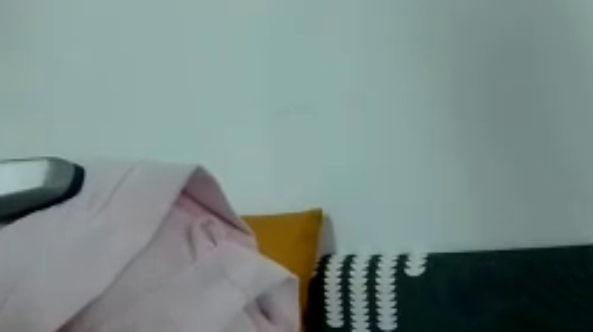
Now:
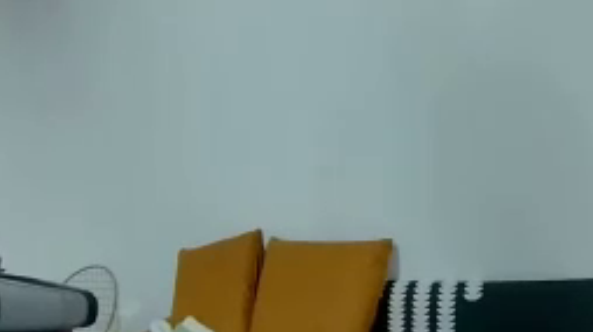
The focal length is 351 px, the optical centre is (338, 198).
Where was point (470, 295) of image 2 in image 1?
[412, 270]
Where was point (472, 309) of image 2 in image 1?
[415, 285]
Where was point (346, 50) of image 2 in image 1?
out of view
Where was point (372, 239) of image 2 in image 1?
[301, 210]
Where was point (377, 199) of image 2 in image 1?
[301, 165]
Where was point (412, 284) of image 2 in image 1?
[349, 258]
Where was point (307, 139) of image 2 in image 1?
[221, 101]
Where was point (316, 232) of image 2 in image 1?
[243, 205]
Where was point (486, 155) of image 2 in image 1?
[420, 104]
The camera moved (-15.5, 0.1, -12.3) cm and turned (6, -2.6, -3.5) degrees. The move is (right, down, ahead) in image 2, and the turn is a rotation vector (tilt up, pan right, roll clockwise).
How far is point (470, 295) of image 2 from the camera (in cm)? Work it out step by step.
Match in image 1: (412, 270)
Lens distortion: too large to triangulate
Depth ~ 87.7 cm
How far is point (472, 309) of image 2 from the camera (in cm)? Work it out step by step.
Match in image 1: (415, 285)
Lens distortion: too large to triangulate
Depth ~ 86.1 cm
